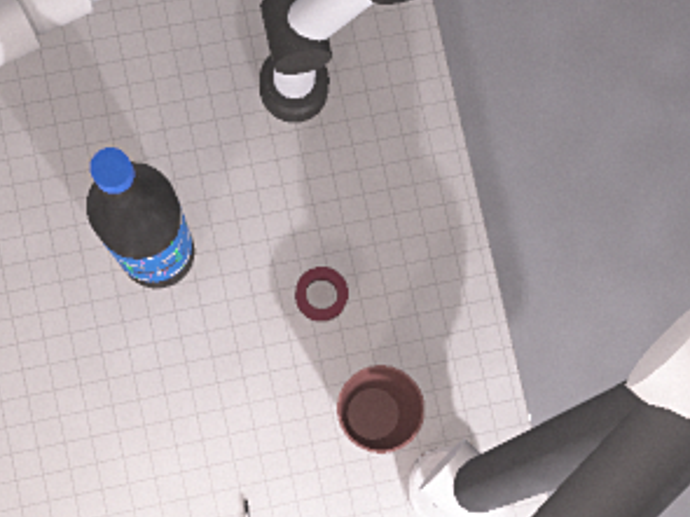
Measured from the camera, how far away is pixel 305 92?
1084 millimetres

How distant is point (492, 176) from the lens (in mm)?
1915

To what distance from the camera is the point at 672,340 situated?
53.0 centimetres

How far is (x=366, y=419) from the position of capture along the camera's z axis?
3.487 feet

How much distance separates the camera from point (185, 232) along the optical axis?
988 millimetres

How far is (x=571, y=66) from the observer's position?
196.5 centimetres

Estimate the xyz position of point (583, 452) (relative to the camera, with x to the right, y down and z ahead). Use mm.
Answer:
(145, 118, 639)

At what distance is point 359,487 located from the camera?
1053 millimetres

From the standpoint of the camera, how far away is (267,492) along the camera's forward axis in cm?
104.7

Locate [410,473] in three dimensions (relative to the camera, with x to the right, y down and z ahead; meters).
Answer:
(0.064, 0.212, 1.033)

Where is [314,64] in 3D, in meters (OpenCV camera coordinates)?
(-0.028, -0.172, 0.988)

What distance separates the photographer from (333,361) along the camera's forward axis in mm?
1077
